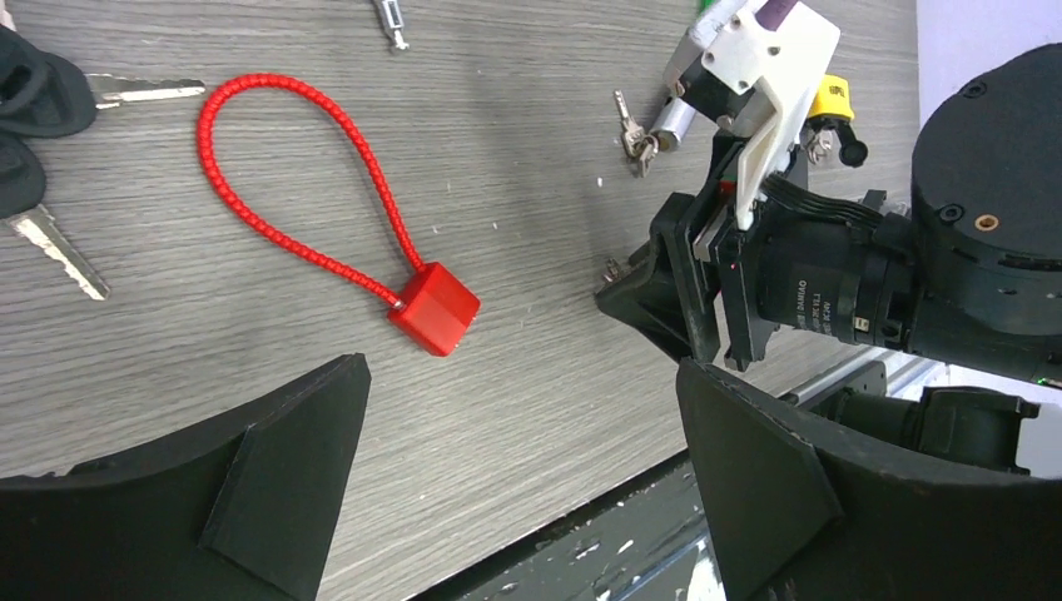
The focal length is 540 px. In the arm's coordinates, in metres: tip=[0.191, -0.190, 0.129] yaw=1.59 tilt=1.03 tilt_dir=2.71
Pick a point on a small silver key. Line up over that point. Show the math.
Small silver key: at (31, 224)
Spot straight below the gripper: (366, 342)
Offset right in the image ≈ -0.113 m
Offset up in the image ≈ 0.043 m
Image right, in the arm's axes = (cos(yaw), sin(yaw)) = (cos(1.59), sin(1.59)) = (-0.019, 1.000)
Image up, in the arm's axes = (-sin(yaw), cos(yaw)) = (-1.000, -0.019)
Move = offset right × image right + offset up × image up = -0.113 × (-0.019, 1.000) + 0.043 × (-1.000, -0.019) = (-0.041, -0.114) m
New position = tip + move = (0.191, -0.190) + (-0.041, -0.114) = (0.150, -0.304) m
Length of the move = √((-0.041)² + (-0.114)²) = 0.121 m
Lined up before moving (within 0.02 m)? 0.121 ≥ 0.02, so no
